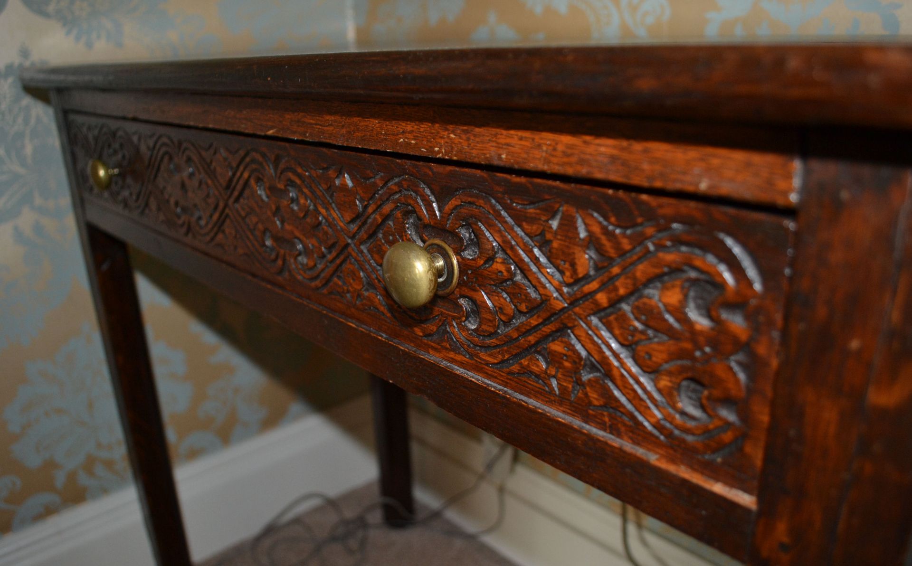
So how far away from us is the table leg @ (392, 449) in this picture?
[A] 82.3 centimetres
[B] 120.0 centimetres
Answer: B
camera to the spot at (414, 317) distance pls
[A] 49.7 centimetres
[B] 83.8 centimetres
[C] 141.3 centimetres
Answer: A
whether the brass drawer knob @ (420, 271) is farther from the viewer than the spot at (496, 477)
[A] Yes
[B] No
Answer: B
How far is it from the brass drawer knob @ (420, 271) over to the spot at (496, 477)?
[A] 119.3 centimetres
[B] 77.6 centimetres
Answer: B
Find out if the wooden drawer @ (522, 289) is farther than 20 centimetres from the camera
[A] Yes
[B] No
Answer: A
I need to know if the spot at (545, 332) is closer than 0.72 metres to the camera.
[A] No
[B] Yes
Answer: B
